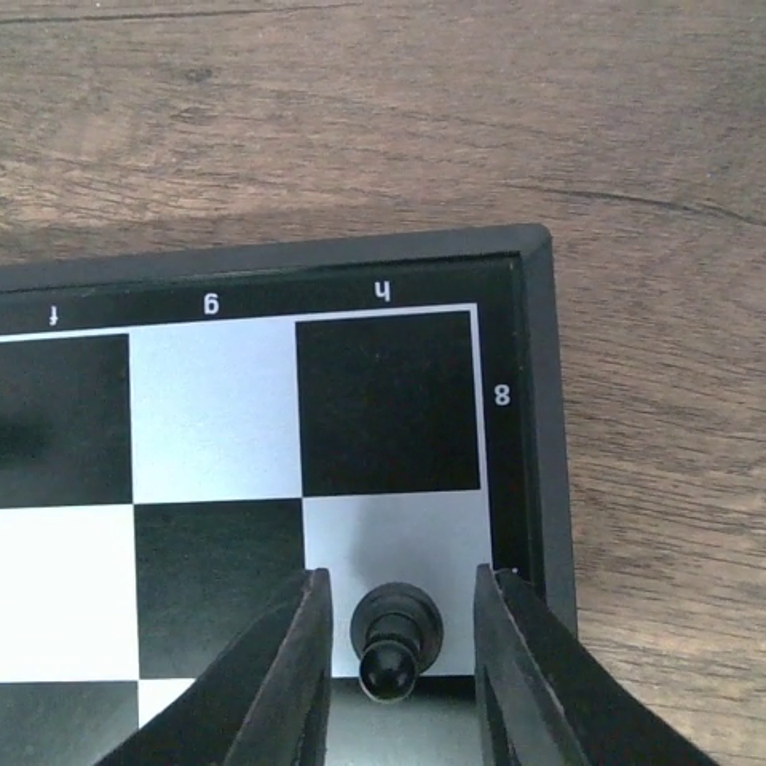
What gripper opening do I need for the small black pawn @ (396, 621)? About 0.015m across.
how far is the board @ (176, 430) from the small black pawn @ (396, 621) in real life roughly 0.052m
